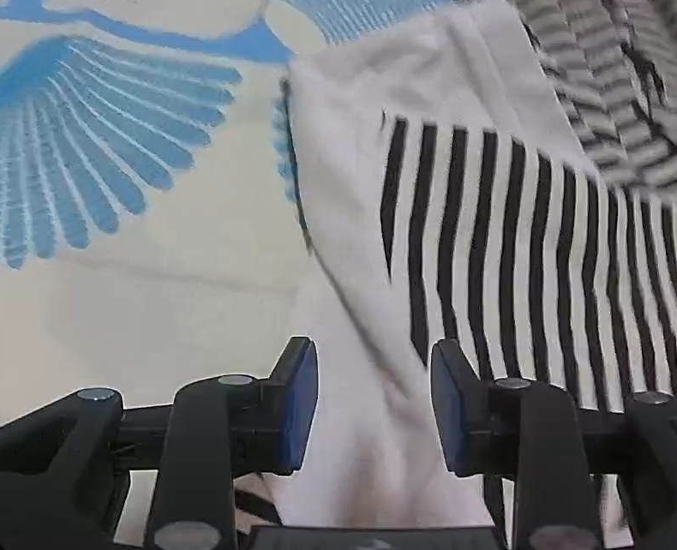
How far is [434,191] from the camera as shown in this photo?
309 millimetres

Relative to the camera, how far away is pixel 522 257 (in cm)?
30.1

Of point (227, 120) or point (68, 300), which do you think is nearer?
point (68, 300)

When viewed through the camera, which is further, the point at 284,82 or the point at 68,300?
the point at 284,82

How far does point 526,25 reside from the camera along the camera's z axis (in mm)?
352

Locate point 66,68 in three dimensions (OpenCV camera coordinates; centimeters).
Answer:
(-15.3, -11.0, 32.0)

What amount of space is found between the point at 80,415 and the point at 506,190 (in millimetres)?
264

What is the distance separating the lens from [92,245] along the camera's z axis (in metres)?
0.278

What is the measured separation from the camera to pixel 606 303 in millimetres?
300

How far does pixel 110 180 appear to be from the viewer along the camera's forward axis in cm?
29.4

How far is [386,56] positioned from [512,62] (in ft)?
0.246

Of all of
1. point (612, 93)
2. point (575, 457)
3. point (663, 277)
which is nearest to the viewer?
point (575, 457)

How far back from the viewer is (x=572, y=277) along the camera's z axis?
30.2 centimetres

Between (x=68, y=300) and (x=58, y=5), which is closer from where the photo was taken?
(x=68, y=300)

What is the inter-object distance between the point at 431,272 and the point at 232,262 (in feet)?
0.294

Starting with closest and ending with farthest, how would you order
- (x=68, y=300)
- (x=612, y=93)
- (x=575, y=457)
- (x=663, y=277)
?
(x=575, y=457), (x=68, y=300), (x=663, y=277), (x=612, y=93)

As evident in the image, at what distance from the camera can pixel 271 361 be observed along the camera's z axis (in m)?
0.269

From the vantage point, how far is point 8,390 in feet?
0.792

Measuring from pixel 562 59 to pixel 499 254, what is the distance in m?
0.153

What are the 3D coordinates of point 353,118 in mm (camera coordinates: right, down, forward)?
(7, -80, 323)

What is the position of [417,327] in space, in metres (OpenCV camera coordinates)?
(0.033, 0.022, 0.269)

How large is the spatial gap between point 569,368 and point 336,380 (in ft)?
0.352

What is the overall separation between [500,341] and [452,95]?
0.467ft
